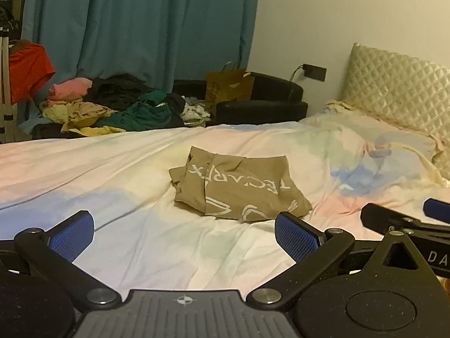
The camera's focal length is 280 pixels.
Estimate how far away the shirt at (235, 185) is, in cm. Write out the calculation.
Real span ~ 27.3 cm
Opposite edges: (171, 179), (302, 193)
Span in the image = sqrt((302 - 171)**2 + (193 - 179)**2) = 132 px
Distance = focal length * real span / span in the image = 280 * 27.3 / 132 = 57.9 cm
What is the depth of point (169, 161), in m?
0.671
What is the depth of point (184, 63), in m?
1.889
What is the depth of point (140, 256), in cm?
39.5
